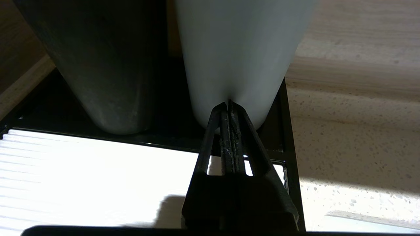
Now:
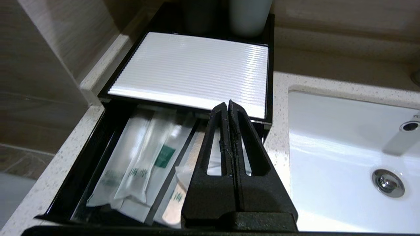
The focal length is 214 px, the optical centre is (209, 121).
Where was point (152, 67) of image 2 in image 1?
out of view
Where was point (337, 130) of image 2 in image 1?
out of view
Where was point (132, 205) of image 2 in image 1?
out of view
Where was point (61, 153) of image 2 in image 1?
out of view
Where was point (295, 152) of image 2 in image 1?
out of view
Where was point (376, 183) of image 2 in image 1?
out of view
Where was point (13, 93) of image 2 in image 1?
out of view
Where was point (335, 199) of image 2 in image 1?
out of view
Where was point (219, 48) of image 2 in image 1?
[167, 180]
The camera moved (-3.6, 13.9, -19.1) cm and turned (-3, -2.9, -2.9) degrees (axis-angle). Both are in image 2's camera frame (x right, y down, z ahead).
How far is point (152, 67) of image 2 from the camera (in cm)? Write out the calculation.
Same point in image 1: out of view, so can't triangulate
Depth: about 29.7 cm
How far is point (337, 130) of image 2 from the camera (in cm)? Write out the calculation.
Same point in image 1: out of view, so can't triangulate
Depth: about 42.9 cm
